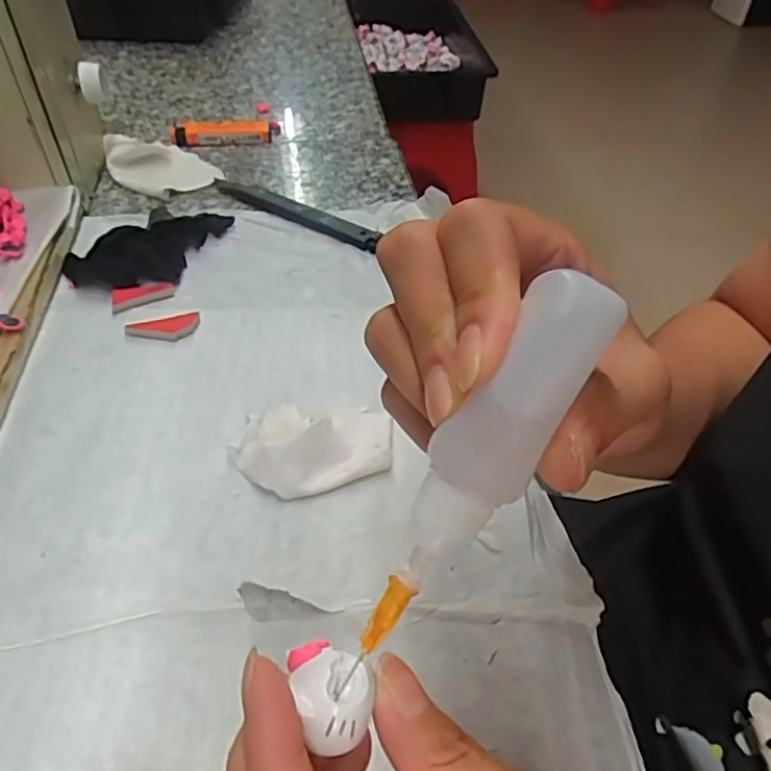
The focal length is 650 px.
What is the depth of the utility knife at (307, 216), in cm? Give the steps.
Opposite edges: (214, 181), (377, 244)
True size parallel to the image plane ≈ 11.8 cm
Size in pixels = √((377 - 214)² + (244 - 181)²) = 175 px
Depth = focal length · true size / size in pixels = 650 · 11.8 / 175 = 43.8 cm
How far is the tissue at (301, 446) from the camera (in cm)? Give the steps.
Opposite edges: (230, 452), (393, 452)
True size parallel to the image plane ≈ 7.3 cm
Size in pixels = 393 - 230 = 163 px
Depth = focal length · true size / size in pixels = 650 · 7.3 / 163 = 29.1 cm
